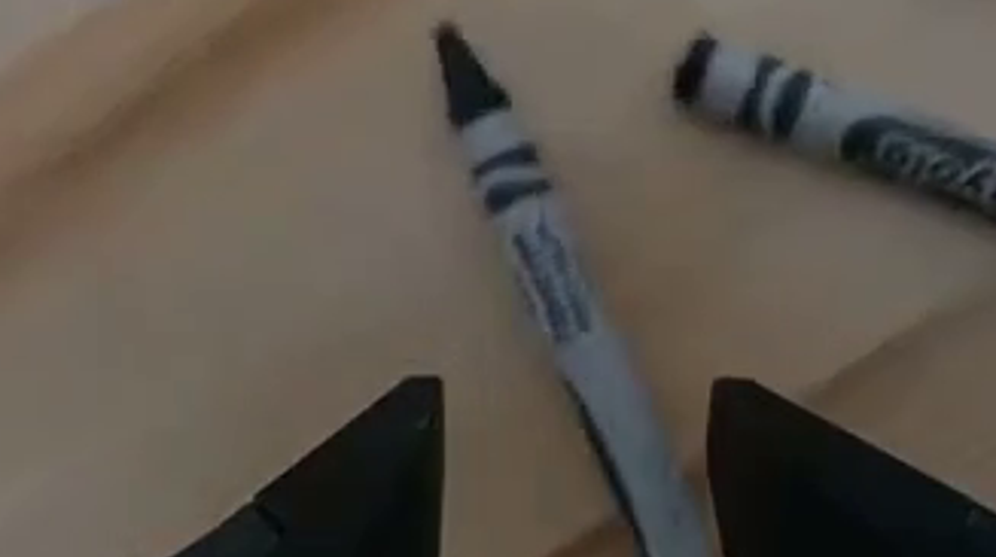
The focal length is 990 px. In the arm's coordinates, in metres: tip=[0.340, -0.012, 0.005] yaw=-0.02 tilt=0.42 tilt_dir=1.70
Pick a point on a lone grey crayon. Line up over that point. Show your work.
Lone grey crayon: pixel (577, 321)
Spot straight below the gripper: (583, 420)
Offset right in the picture ~ -0.001 m
Offset up in the picture ~ 0.012 m
Picture right, in the arm's axes = (cos(yaw), sin(yaw)) = (cos(-0.02), sin(-0.02)) = (1.000, -0.020)
Picture up, in the arm's axes = (-sin(yaw), cos(yaw)) = (0.020, 1.000)
Move = offset right * picture right + offset up * picture up = -0.001 * (1.000, -0.020) + 0.012 * (0.020, 1.000) = (-0.001, 0.012) m
Target = tip + move = (0.340, -0.012) + (-0.001, 0.012) = (0.339, 0.000) m
Distance to move = sqrt((-0.001)**2 + 0.012**2) = 0.012 m
Lined up to begin with (within 0.02 m)? 0.012 < 0.02, so yes
